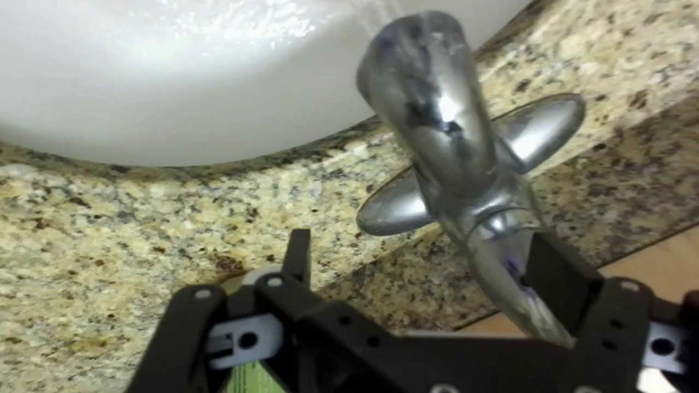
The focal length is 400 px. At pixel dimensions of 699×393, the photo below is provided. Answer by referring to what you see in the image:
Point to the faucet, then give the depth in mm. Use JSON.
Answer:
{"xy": [467, 174], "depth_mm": 170}

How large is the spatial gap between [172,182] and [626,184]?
0.910 feet

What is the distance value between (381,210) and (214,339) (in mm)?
181

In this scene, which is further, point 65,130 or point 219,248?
point 219,248

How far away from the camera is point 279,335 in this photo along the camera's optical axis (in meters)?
0.112

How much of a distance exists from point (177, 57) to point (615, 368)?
0.216m

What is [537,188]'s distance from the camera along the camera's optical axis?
0.279m

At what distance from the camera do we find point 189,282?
0.298 metres

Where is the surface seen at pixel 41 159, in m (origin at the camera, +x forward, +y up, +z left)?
(0.221, 0.022, 0.169)

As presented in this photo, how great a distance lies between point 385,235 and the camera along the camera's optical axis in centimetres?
28.5

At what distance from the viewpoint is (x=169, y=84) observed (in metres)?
0.214

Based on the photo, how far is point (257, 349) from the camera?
0.115 meters

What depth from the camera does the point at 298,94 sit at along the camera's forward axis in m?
0.229

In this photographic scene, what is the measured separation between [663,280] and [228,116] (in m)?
0.254

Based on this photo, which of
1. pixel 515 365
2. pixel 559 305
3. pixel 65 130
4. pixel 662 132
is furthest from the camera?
pixel 662 132

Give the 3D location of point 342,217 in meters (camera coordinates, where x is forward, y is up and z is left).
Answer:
(0.279, -0.013, 0.005)

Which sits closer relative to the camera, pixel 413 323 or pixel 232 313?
pixel 232 313

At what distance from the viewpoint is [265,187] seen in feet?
0.814
